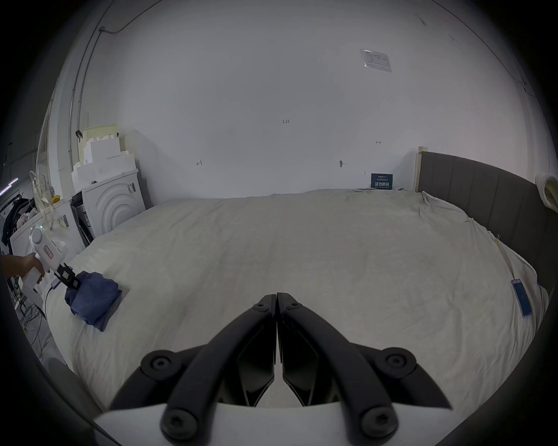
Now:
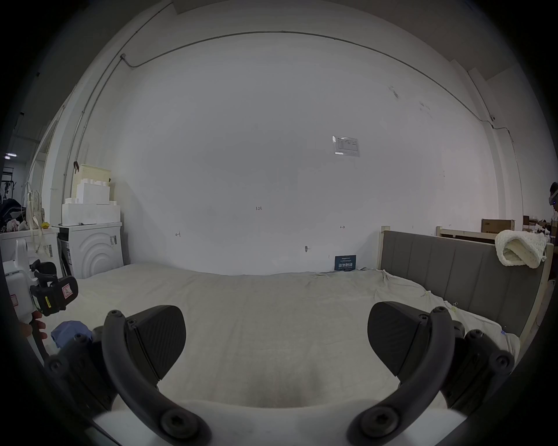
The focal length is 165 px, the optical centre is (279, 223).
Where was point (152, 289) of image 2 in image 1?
[176, 220]
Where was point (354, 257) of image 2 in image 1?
[391, 176]
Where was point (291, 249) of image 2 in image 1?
[325, 164]
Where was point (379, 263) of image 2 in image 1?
[416, 184]
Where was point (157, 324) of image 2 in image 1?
on the gripper
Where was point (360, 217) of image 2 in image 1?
[396, 134]
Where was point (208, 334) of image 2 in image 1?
[245, 251]
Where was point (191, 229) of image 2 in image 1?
[213, 154]
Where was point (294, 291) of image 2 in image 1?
[334, 204]
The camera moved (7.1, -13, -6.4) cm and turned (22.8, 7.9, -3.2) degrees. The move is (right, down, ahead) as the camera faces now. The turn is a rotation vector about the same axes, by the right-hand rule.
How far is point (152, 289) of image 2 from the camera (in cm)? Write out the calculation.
Match in image 1: (176, 220)
Lens distortion: too large to triangulate
Estimated depth ≈ 66.8 cm
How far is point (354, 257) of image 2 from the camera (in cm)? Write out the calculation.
Match in image 1: (391, 176)
Lens distortion: too large to triangulate
Estimated depth ≈ 116.4 cm
